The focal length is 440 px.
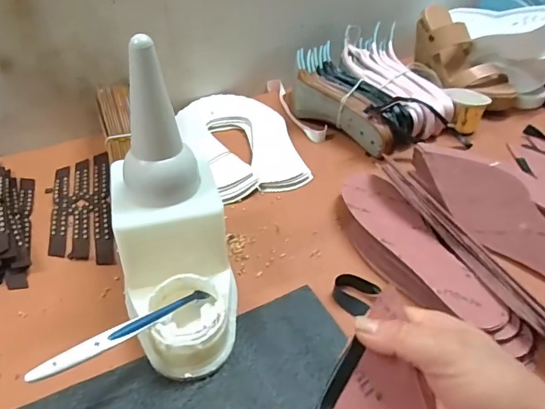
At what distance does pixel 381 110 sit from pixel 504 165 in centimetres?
19.5

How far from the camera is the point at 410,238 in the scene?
48.1cm

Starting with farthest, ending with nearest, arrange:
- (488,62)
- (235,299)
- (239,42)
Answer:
(488,62) → (239,42) → (235,299)

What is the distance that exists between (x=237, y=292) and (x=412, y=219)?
0.211 meters

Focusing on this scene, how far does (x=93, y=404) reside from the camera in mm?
359

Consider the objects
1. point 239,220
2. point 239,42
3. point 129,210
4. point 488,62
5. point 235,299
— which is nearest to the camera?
point 129,210

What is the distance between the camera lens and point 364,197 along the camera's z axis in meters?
0.534

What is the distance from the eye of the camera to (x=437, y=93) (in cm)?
69.1

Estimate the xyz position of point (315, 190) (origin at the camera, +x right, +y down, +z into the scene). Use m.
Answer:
(0.057, -0.019, 0.595)

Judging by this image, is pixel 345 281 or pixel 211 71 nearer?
pixel 345 281

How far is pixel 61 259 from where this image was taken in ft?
1.592

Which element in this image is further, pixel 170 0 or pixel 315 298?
pixel 170 0

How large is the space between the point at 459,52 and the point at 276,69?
1.072 feet

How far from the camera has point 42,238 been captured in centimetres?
50.4

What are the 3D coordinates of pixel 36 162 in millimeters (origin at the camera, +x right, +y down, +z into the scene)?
(-335, -60, 610)

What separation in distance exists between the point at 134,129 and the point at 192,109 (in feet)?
1.159

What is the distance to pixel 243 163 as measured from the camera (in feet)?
1.974

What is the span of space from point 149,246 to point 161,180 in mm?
61

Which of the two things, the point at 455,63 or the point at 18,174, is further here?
the point at 455,63

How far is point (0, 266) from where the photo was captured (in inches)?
17.85

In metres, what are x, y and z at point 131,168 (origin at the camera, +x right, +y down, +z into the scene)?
(-0.125, -0.032, 0.387)

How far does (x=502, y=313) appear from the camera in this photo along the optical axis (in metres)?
0.421

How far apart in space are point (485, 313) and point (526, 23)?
1.751ft
